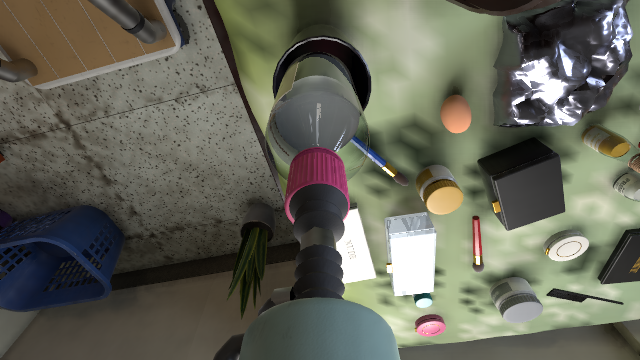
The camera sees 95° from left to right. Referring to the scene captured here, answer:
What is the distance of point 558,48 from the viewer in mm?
347

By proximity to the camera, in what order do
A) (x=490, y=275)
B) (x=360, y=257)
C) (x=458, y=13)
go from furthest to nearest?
(x=490, y=275) → (x=360, y=257) → (x=458, y=13)

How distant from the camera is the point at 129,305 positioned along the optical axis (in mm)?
1412

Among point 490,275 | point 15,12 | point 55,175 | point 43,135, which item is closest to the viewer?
point 490,275

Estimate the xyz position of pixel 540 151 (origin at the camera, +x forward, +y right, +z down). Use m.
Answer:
(0.434, 0.323, -0.042)

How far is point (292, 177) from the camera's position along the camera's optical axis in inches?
5.08

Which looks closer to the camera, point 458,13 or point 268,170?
point 458,13

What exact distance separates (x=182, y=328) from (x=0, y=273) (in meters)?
0.90

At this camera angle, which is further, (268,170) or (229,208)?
(229,208)

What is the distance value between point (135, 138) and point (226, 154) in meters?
0.35

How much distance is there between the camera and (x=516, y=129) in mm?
455

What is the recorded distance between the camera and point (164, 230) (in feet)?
4.70

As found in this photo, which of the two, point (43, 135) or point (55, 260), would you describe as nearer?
point (43, 135)

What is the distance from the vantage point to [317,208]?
4.45 inches

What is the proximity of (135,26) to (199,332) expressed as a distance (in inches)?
43.45

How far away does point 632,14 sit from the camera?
368 mm

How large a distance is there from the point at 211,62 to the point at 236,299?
962 millimetres

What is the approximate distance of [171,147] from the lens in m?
1.18

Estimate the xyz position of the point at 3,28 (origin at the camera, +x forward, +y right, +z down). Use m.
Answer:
(0.810, -0.865, -0.414)

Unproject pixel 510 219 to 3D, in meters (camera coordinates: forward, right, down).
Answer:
(0.480, 0.308, 0.064)

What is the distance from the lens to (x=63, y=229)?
3.834 feet

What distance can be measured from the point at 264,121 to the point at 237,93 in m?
0.67

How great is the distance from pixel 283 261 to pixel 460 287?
0.89 metres
